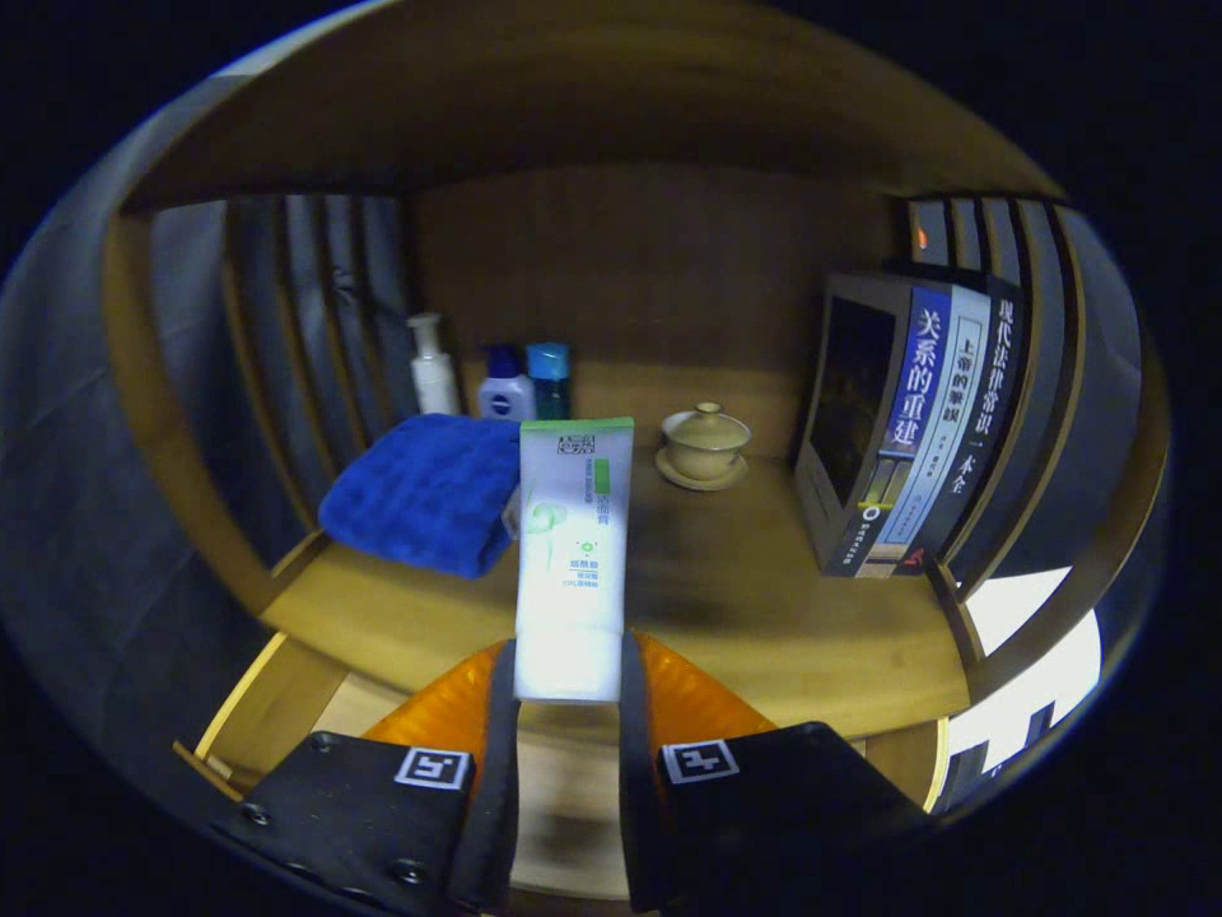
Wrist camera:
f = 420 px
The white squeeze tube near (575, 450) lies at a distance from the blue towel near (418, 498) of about 21.5 cm.
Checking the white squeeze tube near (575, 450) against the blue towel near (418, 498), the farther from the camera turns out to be the blue towel.
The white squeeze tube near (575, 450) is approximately 3.3 cm in width.
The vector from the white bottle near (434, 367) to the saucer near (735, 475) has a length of 34.4 cm.
